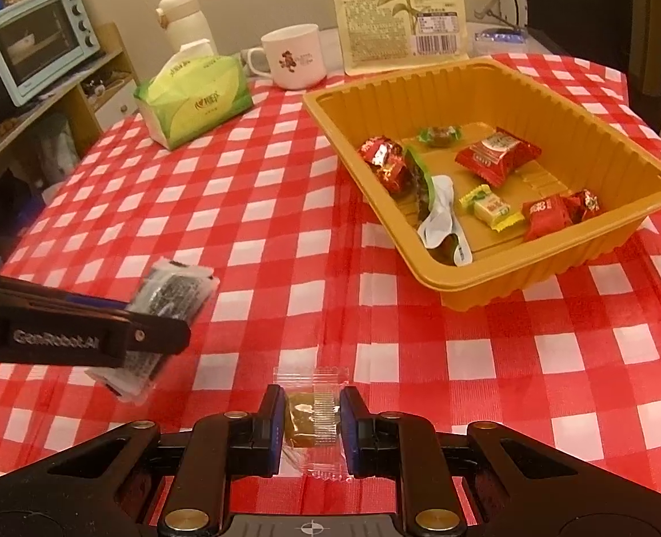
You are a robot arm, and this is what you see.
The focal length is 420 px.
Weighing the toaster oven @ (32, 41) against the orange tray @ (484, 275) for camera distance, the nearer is the orange tray.
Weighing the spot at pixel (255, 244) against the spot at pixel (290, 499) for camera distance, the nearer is the spot at pixel (290, 499).
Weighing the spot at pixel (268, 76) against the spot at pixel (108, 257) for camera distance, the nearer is the spot at pixel (108, 257).
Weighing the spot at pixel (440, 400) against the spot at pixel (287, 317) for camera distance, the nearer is the spot at pixel (440, 400).
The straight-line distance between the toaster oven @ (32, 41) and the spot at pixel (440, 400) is 55.5 inches.
